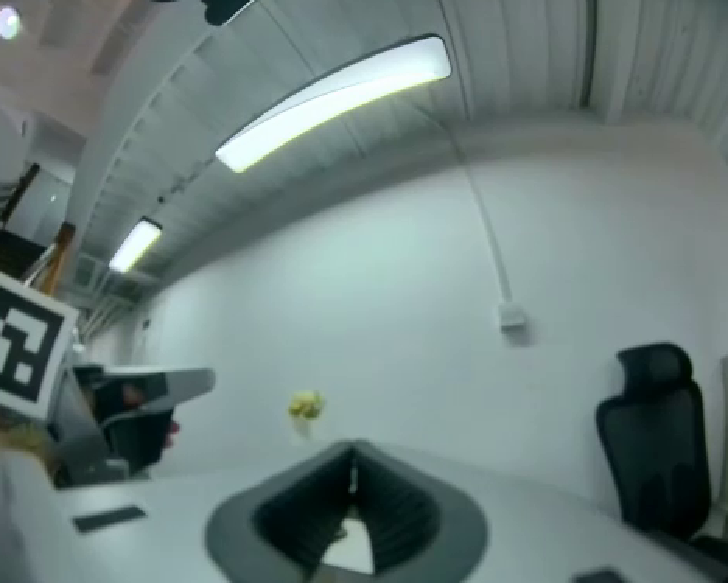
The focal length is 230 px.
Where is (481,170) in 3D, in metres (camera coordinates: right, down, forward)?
(0.608, -0.646, 1.124)

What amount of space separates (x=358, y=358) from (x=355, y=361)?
2.0cm

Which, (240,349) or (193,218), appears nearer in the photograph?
(240,349)

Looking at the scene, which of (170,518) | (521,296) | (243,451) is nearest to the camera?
(170,518)

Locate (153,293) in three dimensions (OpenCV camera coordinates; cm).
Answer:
(-321.6, -9.4, 284.9)

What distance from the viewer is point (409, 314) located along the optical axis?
98.9 cm

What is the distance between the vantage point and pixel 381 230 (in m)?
1.235

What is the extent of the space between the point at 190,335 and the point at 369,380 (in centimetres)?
180.7

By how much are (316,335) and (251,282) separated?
78.2cm

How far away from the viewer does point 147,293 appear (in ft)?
10.108

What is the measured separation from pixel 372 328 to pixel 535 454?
32.01 inches

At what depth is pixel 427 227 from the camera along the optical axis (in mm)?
1124

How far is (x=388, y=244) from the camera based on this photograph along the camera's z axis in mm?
1184

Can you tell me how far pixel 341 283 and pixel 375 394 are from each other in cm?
58.2

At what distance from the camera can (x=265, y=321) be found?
1372 mm

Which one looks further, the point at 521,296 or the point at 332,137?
the point at 332,137

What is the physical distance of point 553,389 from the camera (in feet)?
2.127

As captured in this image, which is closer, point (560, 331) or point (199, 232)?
point (560, 331)

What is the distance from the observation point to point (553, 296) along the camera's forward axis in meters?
0.770

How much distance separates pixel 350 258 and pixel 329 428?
85.7cm

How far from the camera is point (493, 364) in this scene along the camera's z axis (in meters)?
0.771

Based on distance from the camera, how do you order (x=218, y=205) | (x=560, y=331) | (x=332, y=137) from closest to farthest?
(x=560, y=331) → (x=332, y=137) → (x=218, y=205)

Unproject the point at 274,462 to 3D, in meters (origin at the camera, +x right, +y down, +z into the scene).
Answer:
(-0.466, 0.880, 0.965)
